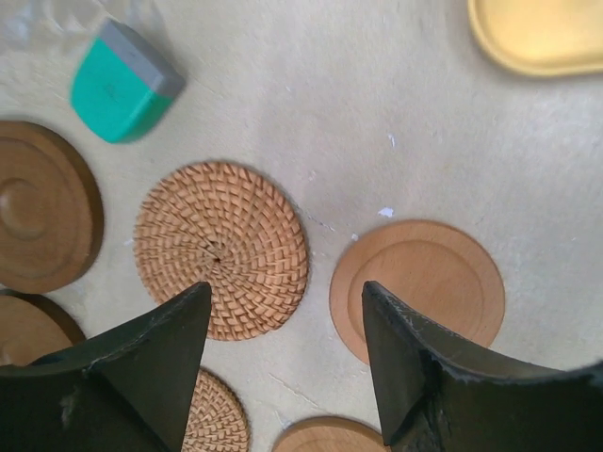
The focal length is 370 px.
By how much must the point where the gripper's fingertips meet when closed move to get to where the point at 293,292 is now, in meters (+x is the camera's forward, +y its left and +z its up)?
(0.059, -0.001, -0.011)

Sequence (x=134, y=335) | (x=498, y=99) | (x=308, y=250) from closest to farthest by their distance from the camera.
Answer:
(x=134, y=335), (x=498, y=99), (x=308, y=250)

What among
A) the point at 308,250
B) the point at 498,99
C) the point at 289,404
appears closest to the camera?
the point at 498,99

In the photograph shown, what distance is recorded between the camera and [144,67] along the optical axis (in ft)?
0.586

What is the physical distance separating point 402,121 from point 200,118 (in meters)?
0.109

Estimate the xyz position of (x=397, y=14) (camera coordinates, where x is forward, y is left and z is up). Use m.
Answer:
(0.172, -0.043, 0.102)

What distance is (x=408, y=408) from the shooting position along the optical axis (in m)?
0.087

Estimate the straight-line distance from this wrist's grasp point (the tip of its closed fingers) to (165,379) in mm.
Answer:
60

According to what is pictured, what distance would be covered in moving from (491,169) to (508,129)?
0.79 inches

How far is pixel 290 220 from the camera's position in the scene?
7.81 inches

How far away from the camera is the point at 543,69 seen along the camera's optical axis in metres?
0.156

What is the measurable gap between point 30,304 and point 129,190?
0.109 m

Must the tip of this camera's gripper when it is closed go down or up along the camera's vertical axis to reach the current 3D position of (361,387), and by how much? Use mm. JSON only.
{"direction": "down", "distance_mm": 70}

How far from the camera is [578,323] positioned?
0.610 feet

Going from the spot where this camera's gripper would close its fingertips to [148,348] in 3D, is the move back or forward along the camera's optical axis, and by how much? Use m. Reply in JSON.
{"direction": "back", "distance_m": 0.060}

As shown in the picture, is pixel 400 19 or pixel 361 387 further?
pixel 361 387

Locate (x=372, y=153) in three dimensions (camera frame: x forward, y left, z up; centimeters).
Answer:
(18.8, -3.4, 3.9)

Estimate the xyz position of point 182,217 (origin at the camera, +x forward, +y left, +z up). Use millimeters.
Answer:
(211, 71, 7)

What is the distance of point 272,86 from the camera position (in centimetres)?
19.0

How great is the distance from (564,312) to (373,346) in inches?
4.91

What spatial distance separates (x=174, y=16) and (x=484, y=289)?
216 millimetres

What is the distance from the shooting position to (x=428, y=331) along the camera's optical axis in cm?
9.3

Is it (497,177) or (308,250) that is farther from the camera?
(308,250)

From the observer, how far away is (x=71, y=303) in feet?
0.813

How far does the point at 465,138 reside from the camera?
17.8 centimetres

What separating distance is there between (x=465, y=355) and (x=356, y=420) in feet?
0.570
